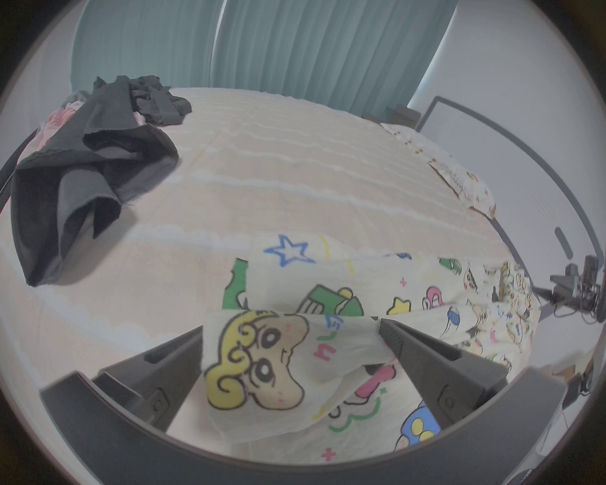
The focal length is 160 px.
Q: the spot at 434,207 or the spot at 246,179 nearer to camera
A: the spot at 246,179
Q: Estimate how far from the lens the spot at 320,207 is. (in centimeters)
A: roughly 16.8 centimeters
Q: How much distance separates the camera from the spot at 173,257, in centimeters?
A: roughly 9.6 centimeters
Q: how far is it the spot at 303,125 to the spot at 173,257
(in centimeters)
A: roughly 43.4 centimeters
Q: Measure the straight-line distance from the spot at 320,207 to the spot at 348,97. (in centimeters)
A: roughly 154.7 centimeters
